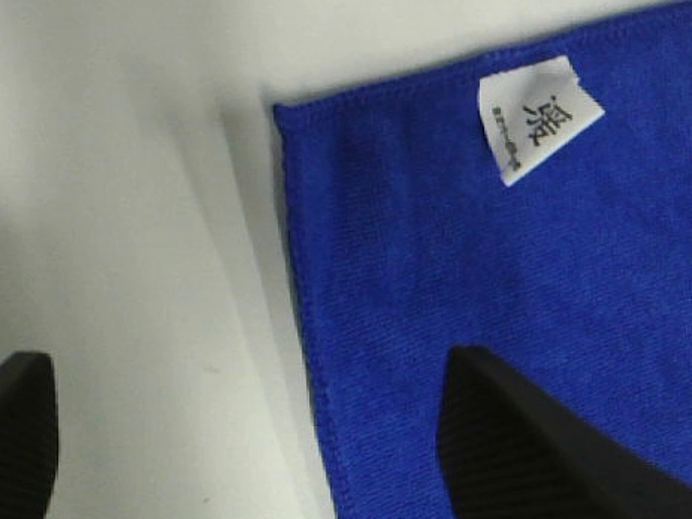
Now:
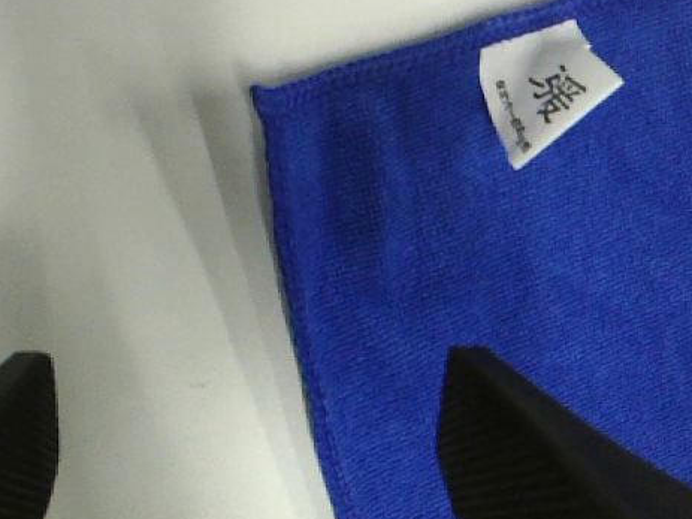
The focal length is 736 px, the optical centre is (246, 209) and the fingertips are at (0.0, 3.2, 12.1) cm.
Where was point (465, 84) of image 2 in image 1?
[465, 109]
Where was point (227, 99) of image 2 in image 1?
[252, 115]
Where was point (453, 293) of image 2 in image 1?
[449, 297]
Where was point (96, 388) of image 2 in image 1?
[117, 369]
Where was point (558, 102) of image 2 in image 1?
[546, 128]
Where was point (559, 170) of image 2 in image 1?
[548, 189]
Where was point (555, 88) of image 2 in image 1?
[545, 116]
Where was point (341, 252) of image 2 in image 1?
[347, 255]
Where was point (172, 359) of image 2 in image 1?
[189, 345]
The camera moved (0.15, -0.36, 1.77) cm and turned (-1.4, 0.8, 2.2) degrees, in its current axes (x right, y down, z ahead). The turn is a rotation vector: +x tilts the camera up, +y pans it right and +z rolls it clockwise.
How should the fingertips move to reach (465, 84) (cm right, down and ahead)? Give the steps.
Same point in image 1: (465, 109)
Lens distortion: small
Without the rotation = (465, 109) rotated by (1.4, -0.8, -2.2) degrees = (450, 83)
Parallax in x = 450 - 465 = -15 px
Pixels from centre = 450 - 246 = 204 px
Depth = (focal length × move right - pixels from centre × move ahead) / parallax = (736 × 0.15 - 204 × 1.77) / (-15) = (110.4 - 361.08) / (-15) = -250.68 / (-15) = 16.7 cm
Right of the camera = (x - centre x) × depth / focal length = (465 - 246) × 16.7 / 736 = 5.0 cm
Down from the camera = (y - centre y) × depth / focal length = (84 - 209) × 16.7 / 736 = -2.8 cm
Offset = (right, down, depth) - fingertips = (5.0, -2.8, 16.7) - (0.0, 3.2, 12.1) = (5.0, -6.0, 4.6) cm
Between the fingers? no
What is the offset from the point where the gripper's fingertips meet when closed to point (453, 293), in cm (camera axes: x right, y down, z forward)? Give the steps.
Same point in image 1: (449, 297)
Lens distortion: small
Without the rotation = (449, 297) rotated by (1.4, -0.8, -2.2) degrees = (440, 271)
Parallax in y = 271 - 293 = -22 px
Pixels from centre = 271 - 209 = 62 px
Depth = (focal length × move down - pixels from centre × move ahead) / parallax = (736 × (-0.36) - 62 × 1.77) / (-22) = (-264.96 - 109.74) / (-22) = -374.7 / (-22) = 17.0 cm
Right of the camera = (x - centre x) × depth / focal length = (453 - 246) × 17.0 / 736 = 4.8 cm
Down from the camera = (y - centre y) × depth / focal length = (293 - 209) × 17.0 / 736 = 1.9 cm
Offset = (right, down, depth) - fingertips = (4.8, 1.9, 17.0) - (0.0, 3.2, 12.1) = (4.8, -1.3, 4.9) cm
Between the fingers? no
